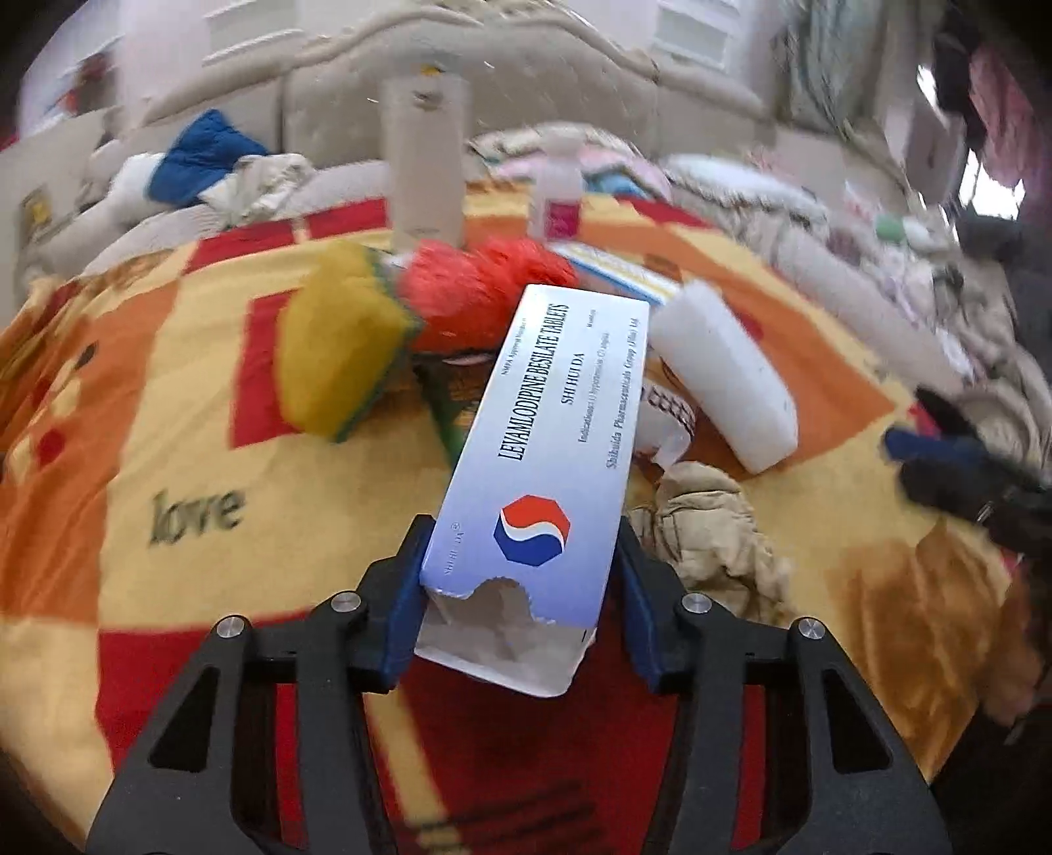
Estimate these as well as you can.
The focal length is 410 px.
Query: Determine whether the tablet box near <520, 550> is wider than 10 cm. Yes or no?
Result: no
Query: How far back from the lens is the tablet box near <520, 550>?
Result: 0.094 m or so.
